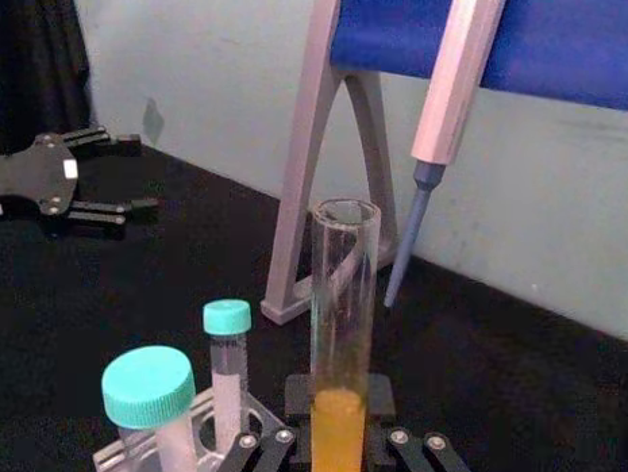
What distance separates the tube at (343, 345) from the camera? -> 13.7cm
What depth would a depth sensor at the camera report for the teal-capped tubes at (155, 432)? -> 20.3cm
Give an estimate of the distance between the tube at (343, 345) and the teal-capped tubes at (155, 432). -> 10.6cm
